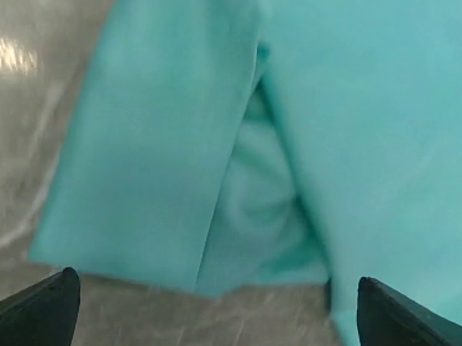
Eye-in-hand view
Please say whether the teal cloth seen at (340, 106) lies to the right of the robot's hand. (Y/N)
Y.
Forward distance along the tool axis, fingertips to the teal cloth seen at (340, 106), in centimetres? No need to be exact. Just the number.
12
